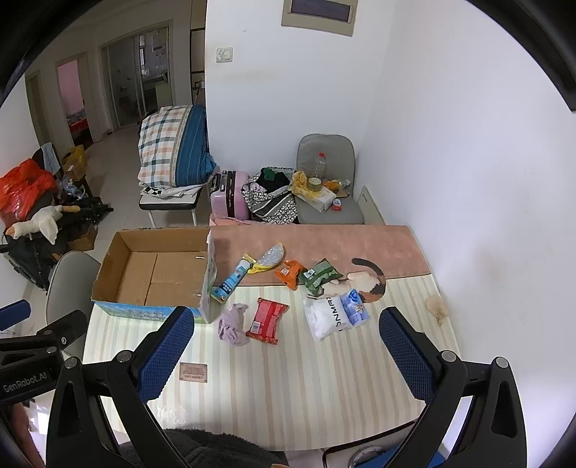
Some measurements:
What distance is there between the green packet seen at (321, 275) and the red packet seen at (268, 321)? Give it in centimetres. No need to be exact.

Approximately 20 cm.

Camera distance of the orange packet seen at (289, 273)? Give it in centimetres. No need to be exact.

Maybe 62 cm.

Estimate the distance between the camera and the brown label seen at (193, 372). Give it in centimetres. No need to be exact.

Roughly 45 cm from the viewpoint.

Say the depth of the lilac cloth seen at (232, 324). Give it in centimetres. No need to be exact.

About 51 cm from the camera.

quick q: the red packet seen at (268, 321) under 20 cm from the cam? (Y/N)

N

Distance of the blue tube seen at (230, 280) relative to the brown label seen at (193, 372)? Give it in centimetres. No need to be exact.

About 27 cm, straight-line.

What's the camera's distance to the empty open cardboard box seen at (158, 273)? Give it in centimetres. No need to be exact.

Its depth is about 60 cm.

